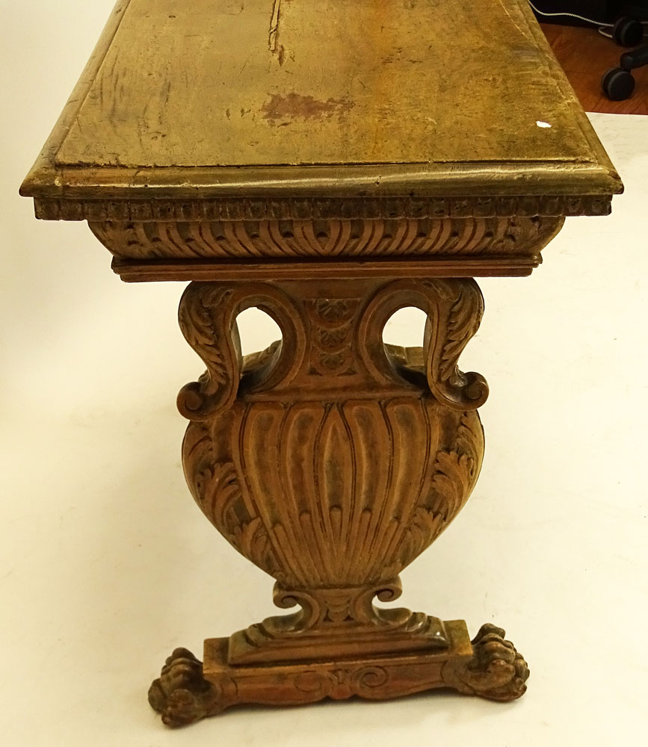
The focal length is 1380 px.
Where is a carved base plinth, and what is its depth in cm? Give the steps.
Location: (337, 677)
Edges: (149, 692), (525, 665)
Size in the image = √((525 - 149)² + (692 - 665)²) = 377 px
True size ≈ 58.9 cm
Depth = focal length · true size / size in the image = 1380 · 58.9 / 377 = 215.6 cm
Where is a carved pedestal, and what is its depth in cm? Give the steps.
Location: (335, 490)
Edges: (335, 281), (335, 696)
Size in the image = 696 - 281 = 415 px
True size ≈ 59.1 cm
Depth = focal length · true size / size in the image = 1380 · 59.1 / 415 = 196.5 cm
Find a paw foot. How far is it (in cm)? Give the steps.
Location: (492, 668)
Edges: (488, 699), (498, 627)
Size in the image = √((498 - 488)² + (699 - 627)²) = 73 px
True size ≈ 11.3 cm
Depth = focal length · true size / size in the image = 1380 · 11.3 / 73 = 213.6 cm
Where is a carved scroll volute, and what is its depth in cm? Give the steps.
Location: (226, 345)
Edges: (196, 420), (264, 284)
Size in the image = √((264 - 196)² + (420 - 284)²) = 152 px
True size ≈ 20.4 cm
Depth = focal length · true size / size in the image = 1380 · 20.4 / 152 = 185.2 cm
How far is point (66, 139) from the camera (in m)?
1.71
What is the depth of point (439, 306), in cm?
180.7
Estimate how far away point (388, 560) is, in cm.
205.0
